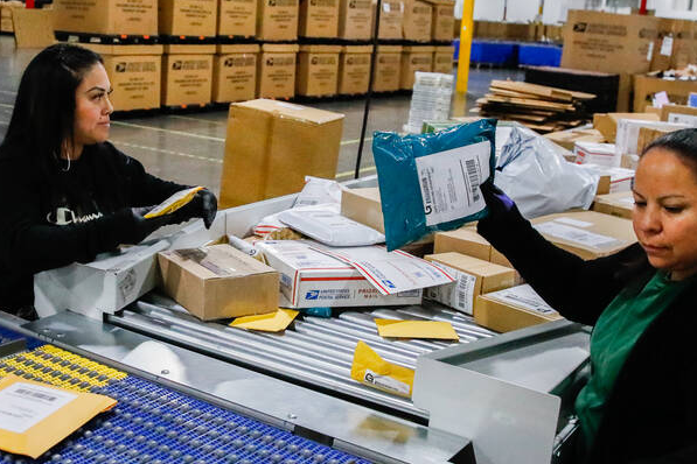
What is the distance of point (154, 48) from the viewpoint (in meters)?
11.0

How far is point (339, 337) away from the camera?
2454 millimetres

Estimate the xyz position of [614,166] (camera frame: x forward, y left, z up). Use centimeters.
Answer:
(490, -140, 35)

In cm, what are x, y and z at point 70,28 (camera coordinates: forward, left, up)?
(1064, 343, 251)

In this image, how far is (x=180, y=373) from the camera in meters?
1.99

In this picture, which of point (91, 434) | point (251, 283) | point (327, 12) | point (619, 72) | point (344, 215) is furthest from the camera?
point (327, 12)

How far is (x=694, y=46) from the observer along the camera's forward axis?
12.8 metres

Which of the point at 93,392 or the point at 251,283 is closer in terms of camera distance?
the point at 93,392

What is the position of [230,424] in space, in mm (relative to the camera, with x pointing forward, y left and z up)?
(1762, 237, -386)

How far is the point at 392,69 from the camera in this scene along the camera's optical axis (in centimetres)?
1590

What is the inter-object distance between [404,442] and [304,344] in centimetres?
65

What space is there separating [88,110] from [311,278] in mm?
836

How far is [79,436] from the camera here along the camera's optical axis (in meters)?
1.64

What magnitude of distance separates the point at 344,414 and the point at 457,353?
0.87 ft

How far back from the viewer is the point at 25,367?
6.35 feet

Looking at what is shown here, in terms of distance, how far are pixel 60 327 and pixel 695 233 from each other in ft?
4.90

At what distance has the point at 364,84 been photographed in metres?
15.1

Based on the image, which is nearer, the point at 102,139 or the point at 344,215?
the point at 102,139

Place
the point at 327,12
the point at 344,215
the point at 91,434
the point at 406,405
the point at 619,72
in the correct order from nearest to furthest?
the point at 91,434 < the point at 406,405 < the point at 344,215 < the point at 619,72 < the point at 327,12

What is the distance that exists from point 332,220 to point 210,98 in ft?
31.2

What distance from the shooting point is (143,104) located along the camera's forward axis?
439 inches

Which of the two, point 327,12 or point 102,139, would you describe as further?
point 327,12

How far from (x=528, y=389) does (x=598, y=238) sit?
1.52 metres
